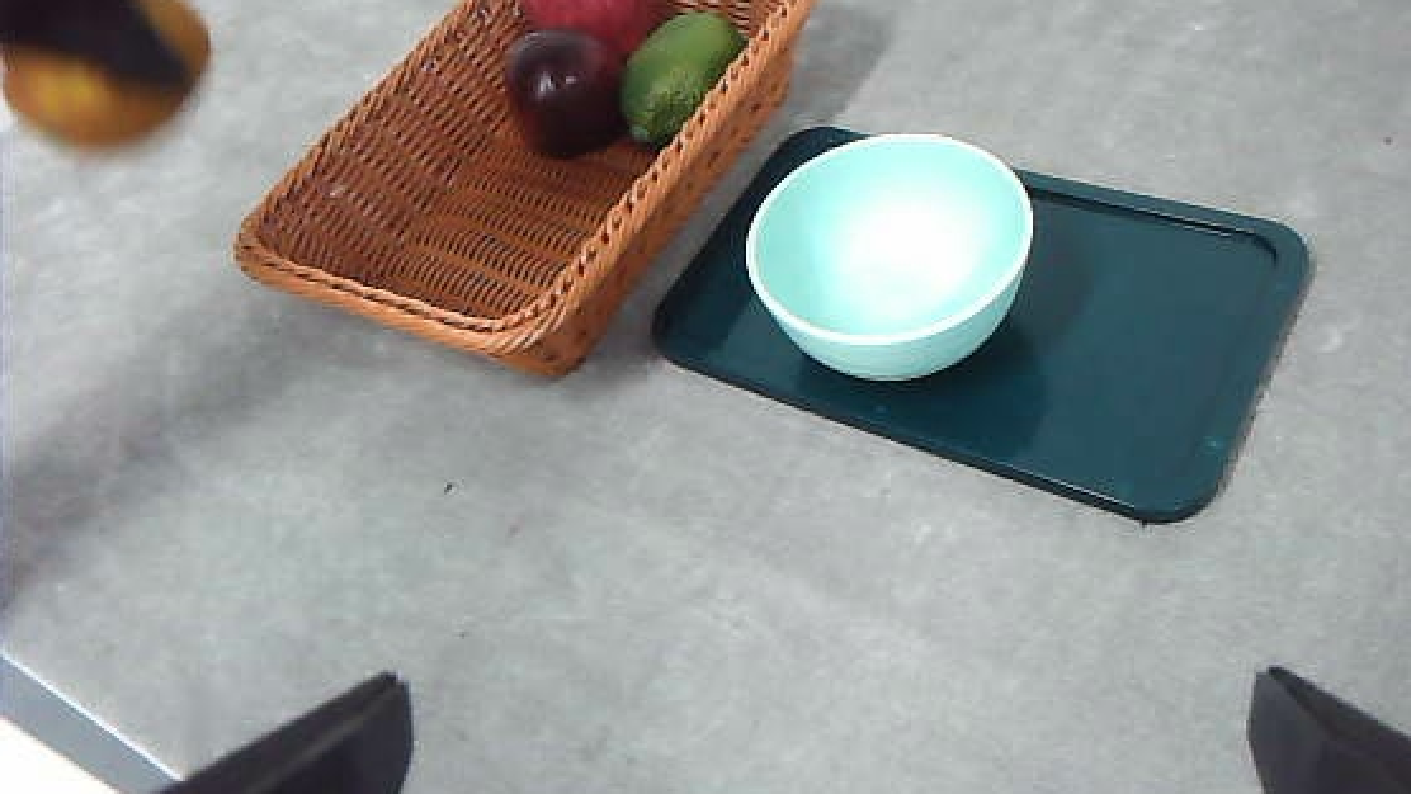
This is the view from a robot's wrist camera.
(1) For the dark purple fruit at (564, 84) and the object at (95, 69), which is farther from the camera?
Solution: The dark purple fruit is more distant.
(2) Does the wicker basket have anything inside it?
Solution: Yes, it does.
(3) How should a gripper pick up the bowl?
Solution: Grip it gently by the rim.
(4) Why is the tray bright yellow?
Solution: The tray isn't yellow; it is a dark teal color.
